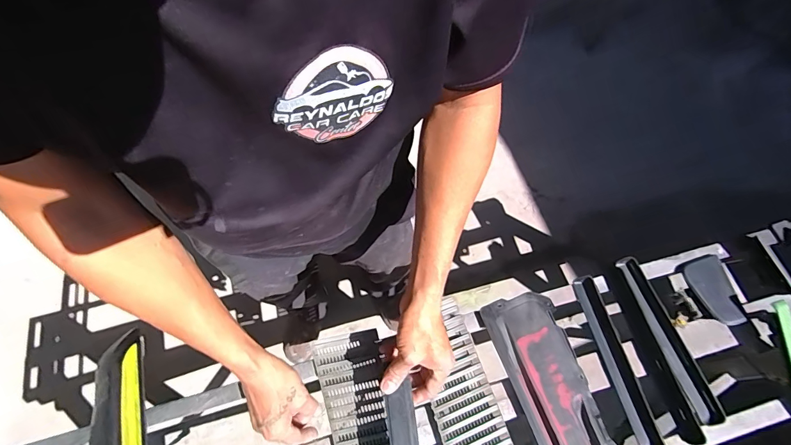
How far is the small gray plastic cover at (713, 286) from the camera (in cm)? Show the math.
Edges: (695, 258), (739, 325)
Actual size ≈ 12.6 cm
Apparent size = √((739 - 695)² + (325 - 258)²) = 80 px
Focal length ≈ 380 px
Depth = focal length × actual size / apparent size = 380 × 12.6 / 80 = 59.9 cm
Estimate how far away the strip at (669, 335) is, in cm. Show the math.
Edges: (623, 258), (715, 424)
Actual size ≈ 28.9 cm
Apparent size = √((715 - 623)² + (424 - 258)²) = 190 px
Depth = focal length × actual size / apparent size = 380 × 28.9 / 190 = 57.8 cm
